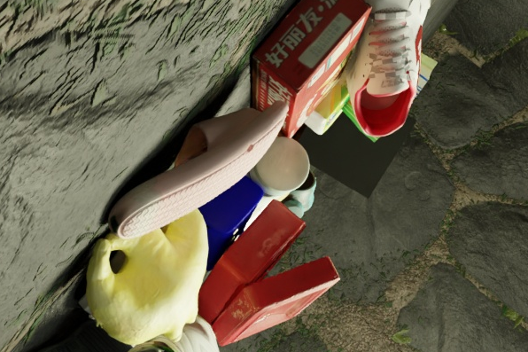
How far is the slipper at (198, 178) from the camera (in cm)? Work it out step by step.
Edge pixels: (135, 238), (271, 104)
Real size parallel to the image plane ~ 18.4 cm
Size in pixels = sqrt((271 - 135)**2 + (238 - 104)**2) = 191 px
Focal length ~ 810 px
Distance from the camera = focal length * real size / size in pixels = 810 * 18.4 / 191 = 78.0 cm
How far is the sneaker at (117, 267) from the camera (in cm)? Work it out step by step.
Edge pixels: (81, 308), (209, 270)
Real size parallel to the image plane ~ 15.5 cm
Size in pixels = sqrt((209 - 81)**2 + (308 - 270)**2) = 134 px
Distance from the camera = focal length * real size / size in pixels = 810 * 15.5 / 134 = 93.7 cm
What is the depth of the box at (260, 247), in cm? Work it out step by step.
Edge pixels: (198, 311), (304, 225)
Real size parallel to the image plane ~ 16.8 cm
Size in pixels = sqrt((304 - 198)**2 + (311 - 225)**2) = 136 px
Distance from the camera = focal length * real size / size in pixels = 810 * 16.8 / 136 = 100.1 cm
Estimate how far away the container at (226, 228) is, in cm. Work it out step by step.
Edge pixels: (264, 193), (206, 264)
Real size parallel to the image plane ~ 11.0 cm
Size in pixels = sqrt((264 - 206)**2 + (264 - 193)**2) = 92 px
Distance from the camera = focal length * real size / size in pixels = 810 * 11.0 / 92 = 96.8 cm
